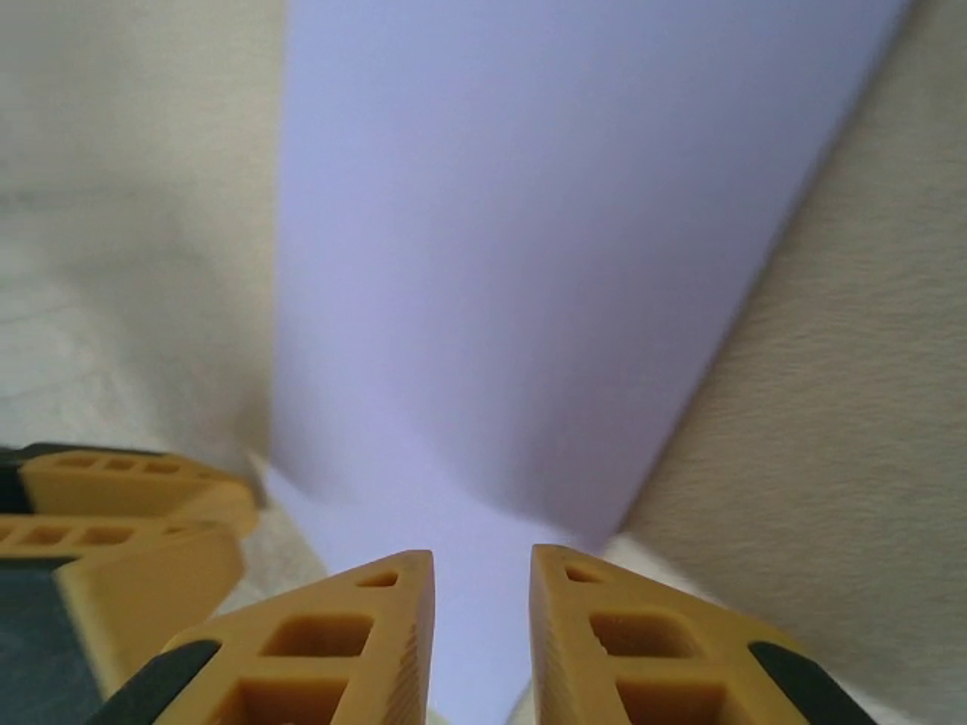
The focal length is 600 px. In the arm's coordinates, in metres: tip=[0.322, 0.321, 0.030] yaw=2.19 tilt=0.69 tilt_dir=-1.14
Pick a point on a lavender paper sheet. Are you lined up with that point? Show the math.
Lavender paper sheet: pixel (541, 192)
Going straight down, the gripper lands at: (554, 516)
Offset right in the image ≈ -0.004 m
Offset up in the image ≈ 0.057 m
Image right, in the arm's axes = (cos(yaw), sin(yaw)) = (cos(2.19), sin(2.19)) = (-0.580, 0.814)
Image up, in the arm's axes = (-sin(yaw), cos(yaw)) = (-0.814, -0.580)
Move = offset right × image right + offset up × image up = -0.004 × (-0.580, 0.814) + 0.057 × (-0.814, -0.580) = (-0.044, -0.036) m
New position = tip + move = (0.322, 0.321) + (-0.044, -0.036) = (0.278, 0.285) m
Distance to move = √((-0.044)² + (-0.036)²) = 0.057 m
Lined up (within 0.02 m)? 0.057 ≥ 0.02, so no
